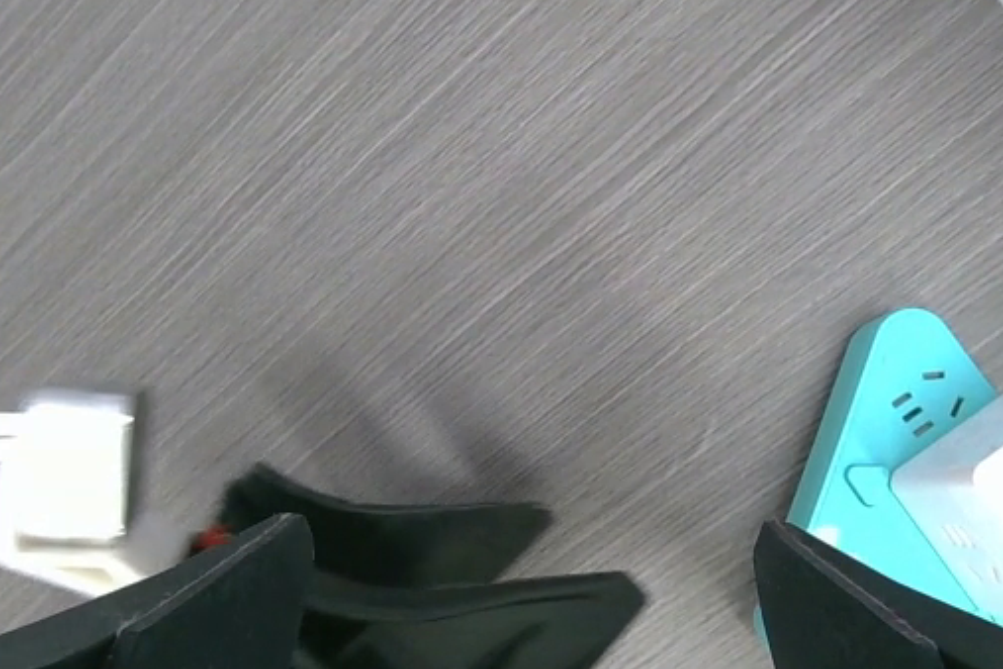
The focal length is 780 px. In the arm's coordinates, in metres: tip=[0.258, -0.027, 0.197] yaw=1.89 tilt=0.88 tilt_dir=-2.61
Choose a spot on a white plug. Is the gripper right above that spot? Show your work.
White plug: pixel (68, 527)
Going straight down, the gripper lands at: (645, 481)
Error right in the picture ≈ -0.126 m
Error up in the picture ≈ -0.003 m
Picture right, in the arm's axes = (cos(yaw), sin(yaw)) = (cos(1.89), sin(1.89)) = (-0.314, 0.949)
Picture up, in the arm's axes = (-sin(yaw), cos(yaw)) = (-0.949, -0.314)
Move = error right × picture right + error up × picture up = -0.126 × (-0.314, 0.949) + (-0.003) × (-0.949, -0.314) = (0.042, -0.119) m
Target = tip + move = (0.258, -0.027) + (0.042, -0.119) = (0.300, -0.146) m
Distance to move = √(0.042² + (-0.119)²) = 0.126 m
Lined up (within 0.02 m)? 0.126 ≥ 0.02, so no
